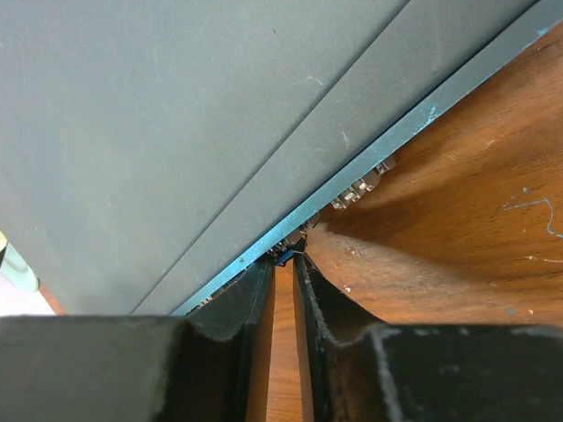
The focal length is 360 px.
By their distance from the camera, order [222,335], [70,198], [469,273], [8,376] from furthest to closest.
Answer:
[70,198], [469,273], [222,335], [8,376]

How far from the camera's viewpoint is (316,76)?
0.272 ft

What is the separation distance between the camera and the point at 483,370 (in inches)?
1.20

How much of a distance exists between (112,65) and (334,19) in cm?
8.5

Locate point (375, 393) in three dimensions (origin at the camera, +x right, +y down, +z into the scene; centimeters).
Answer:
(1.2, 2.4, 4.6)

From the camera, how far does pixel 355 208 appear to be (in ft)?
0.48

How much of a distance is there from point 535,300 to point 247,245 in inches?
3.97

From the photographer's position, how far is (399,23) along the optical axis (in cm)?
6.8

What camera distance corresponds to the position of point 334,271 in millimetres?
167

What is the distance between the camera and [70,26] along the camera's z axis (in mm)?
127

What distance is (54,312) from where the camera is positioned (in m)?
0.52

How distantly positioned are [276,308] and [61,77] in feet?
0.50

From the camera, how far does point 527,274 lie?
118 mm

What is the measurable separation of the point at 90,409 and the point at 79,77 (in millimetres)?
142

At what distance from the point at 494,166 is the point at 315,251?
3.32 inches

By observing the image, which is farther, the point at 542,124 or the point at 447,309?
the point at 447,309

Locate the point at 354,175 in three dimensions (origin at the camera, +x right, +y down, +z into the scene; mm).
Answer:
(18, -9, 90)

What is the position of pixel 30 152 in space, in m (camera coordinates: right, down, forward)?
(-0.138, -0.032, 0.196)

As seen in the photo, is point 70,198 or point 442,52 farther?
point 70,198

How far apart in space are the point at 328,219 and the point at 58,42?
0.13 metres

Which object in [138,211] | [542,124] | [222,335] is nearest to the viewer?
[222,335]

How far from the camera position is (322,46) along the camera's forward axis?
7.9 centimetres

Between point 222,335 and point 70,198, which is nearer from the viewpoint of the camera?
point 222,335
